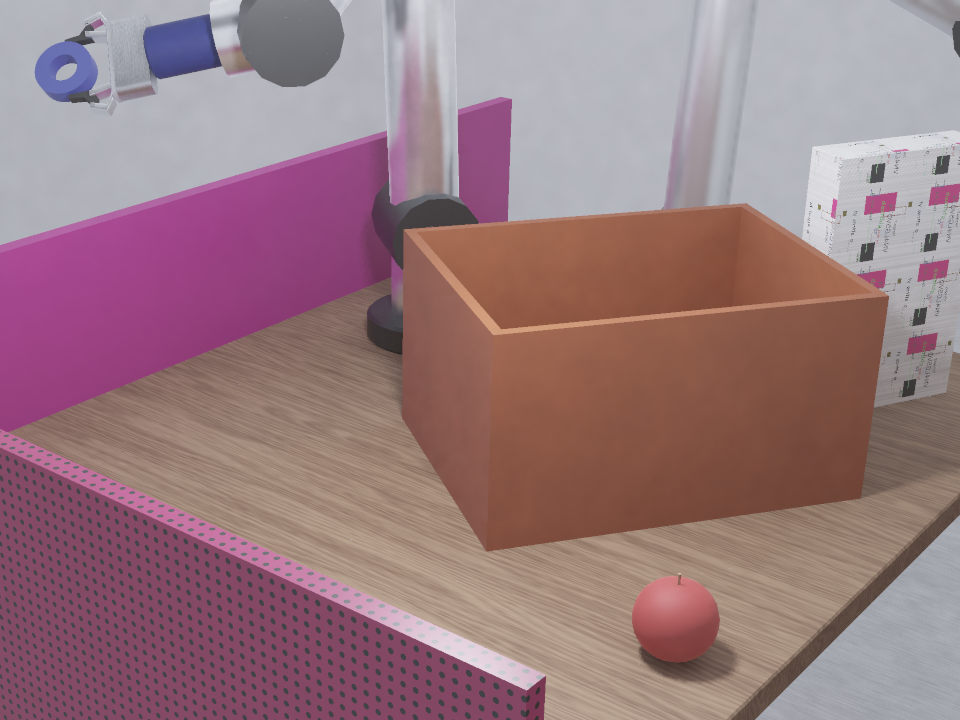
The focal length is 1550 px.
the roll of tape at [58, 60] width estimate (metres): 0.06
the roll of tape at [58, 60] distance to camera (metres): 1.70
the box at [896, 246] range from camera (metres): 1.70
